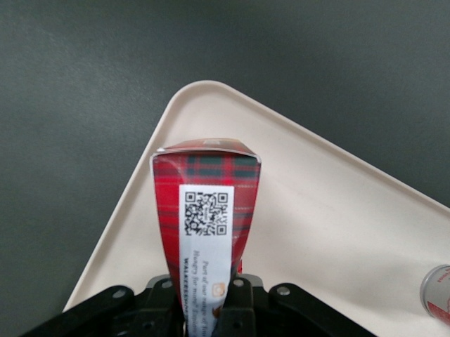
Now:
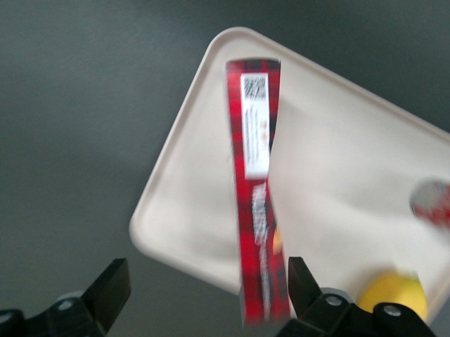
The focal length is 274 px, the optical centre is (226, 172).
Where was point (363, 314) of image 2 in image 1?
on the gripper
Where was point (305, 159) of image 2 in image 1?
[294, 246]
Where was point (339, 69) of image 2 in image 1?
[331, 134]
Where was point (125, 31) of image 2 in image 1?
[56, 77]
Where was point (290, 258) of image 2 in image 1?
on the gripper
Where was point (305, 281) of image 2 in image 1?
on the gripper
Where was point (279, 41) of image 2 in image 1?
[260, 99]
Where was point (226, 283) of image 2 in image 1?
out of view
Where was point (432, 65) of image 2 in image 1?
[431, 134]
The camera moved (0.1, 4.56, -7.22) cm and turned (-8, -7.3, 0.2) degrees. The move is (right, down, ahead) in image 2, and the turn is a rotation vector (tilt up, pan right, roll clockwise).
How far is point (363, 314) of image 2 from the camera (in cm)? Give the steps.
Match in image 1: it moves with the camera, so can't triangulate
Depth: about 10.1 cm
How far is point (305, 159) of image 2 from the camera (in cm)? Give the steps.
Match in image 1: (294, 246)
Lens distortion: small
Corrected for the turn = (294, 246) rotated by (8, 7.3, -0.2) degrees = (330, 208)
Parallax in y = 208 - 159 = 49 px
Pixels from centre = 208 - 172 = 36 px
Depth = (focal length * move down - pixels from centre * move ahead) / parallax = (274 * 4.56 - 36 * (-7.22)) / 49 = (1249.44 - (-259.92)) / 49 = 1509.36 / 49 = 30.8 cm
